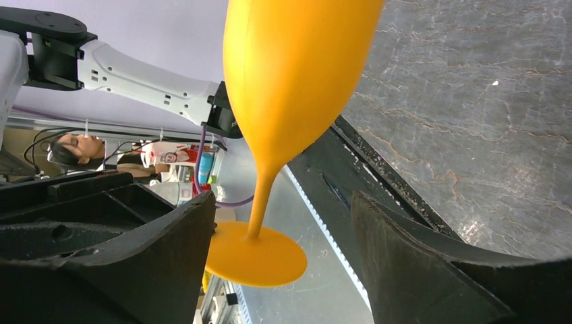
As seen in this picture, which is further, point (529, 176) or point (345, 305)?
point (345, 305)

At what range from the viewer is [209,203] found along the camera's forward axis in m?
0.135

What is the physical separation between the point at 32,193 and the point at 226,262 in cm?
12.6

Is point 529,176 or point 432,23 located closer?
point 529,176

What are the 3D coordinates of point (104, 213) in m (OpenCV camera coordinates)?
(-0.120, 0.034, 0.193)

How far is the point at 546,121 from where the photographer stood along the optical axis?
8.52 inches

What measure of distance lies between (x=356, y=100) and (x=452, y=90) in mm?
134

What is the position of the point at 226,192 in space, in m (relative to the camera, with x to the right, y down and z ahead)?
(-0.167, 0.085, 0.836)

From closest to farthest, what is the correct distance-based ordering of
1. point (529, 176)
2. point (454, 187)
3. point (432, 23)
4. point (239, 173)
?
1. point (529, 176)
2. point (454, 187)
3. point (432, 23)
4. point (239, 173)

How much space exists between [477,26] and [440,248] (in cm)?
27.4

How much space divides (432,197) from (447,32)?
0.166 metres

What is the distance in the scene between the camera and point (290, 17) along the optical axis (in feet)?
0.424

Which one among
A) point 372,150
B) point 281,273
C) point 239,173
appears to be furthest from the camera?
point 239,173

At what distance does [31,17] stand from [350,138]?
0.453 meters

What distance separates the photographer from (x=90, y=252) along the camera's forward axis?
75mm

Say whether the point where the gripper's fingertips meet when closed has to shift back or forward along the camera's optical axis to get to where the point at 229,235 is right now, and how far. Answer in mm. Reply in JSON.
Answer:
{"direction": "forward", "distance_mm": 36}

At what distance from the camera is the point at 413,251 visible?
2.99 inches

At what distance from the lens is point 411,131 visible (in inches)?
12.51

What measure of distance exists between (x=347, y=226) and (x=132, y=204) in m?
0.272

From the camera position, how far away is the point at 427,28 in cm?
30.8

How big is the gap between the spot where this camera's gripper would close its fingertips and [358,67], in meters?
0.077

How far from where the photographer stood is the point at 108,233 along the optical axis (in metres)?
0.161

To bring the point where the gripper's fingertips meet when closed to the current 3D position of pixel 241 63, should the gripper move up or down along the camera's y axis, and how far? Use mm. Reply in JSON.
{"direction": "up", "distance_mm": 67}

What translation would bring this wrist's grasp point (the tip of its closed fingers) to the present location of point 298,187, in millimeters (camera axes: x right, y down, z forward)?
(25, 26, 355)

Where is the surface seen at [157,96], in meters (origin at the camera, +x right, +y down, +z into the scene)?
(-0.194, -0.102, 0.443)

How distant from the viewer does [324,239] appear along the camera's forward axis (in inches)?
17.08

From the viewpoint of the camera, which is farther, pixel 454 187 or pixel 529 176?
pixel 454 187
